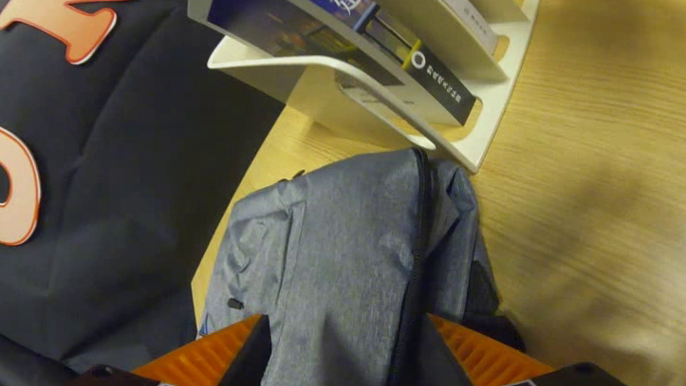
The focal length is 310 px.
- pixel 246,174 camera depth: 58.6 centimetres
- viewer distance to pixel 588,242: 13.3 centimetres
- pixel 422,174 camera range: 18.0 centimetres
